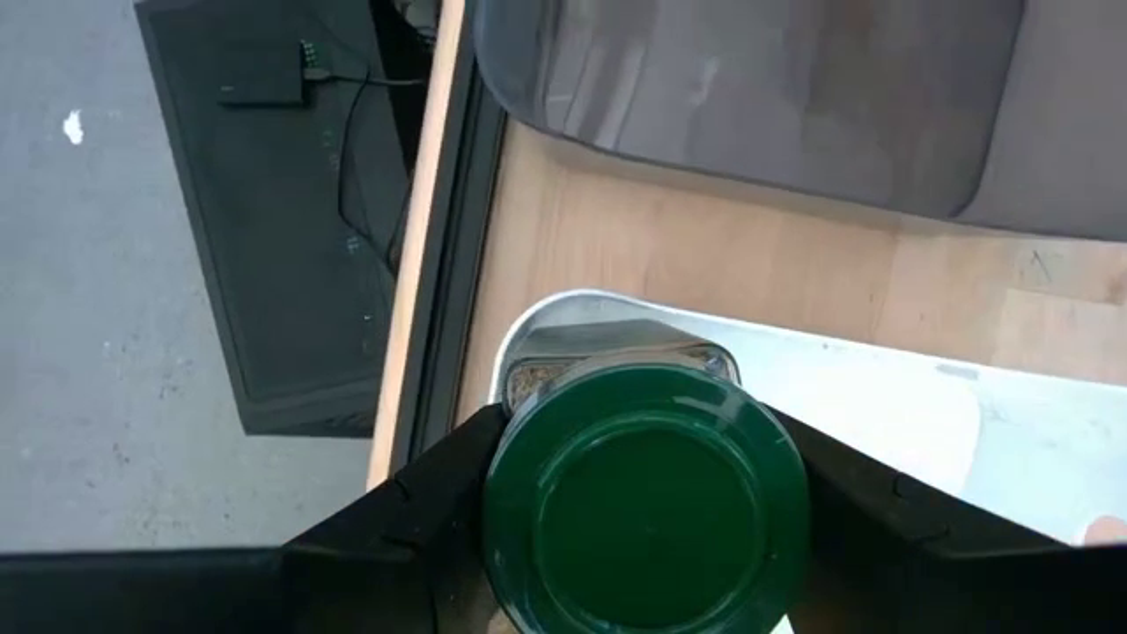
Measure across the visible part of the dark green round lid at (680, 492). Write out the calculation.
Actual size ≈ 4.2 cm
Opposite edges: (485, 492), (807, 492)
Apparent size = 807 - 485 = 322 px
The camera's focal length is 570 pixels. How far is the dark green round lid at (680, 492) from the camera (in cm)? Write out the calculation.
Depth = focal length * actual size / apparent size = 570 * 4.2 / 322 = 7.4 cm
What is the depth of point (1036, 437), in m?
0.230
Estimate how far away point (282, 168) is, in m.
0.570
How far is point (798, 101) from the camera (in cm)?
21.9
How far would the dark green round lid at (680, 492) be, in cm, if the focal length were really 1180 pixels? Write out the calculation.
Depth = focal length * actual size / apparent size = 1180 * 4.2 / 322 = 15.4 cm
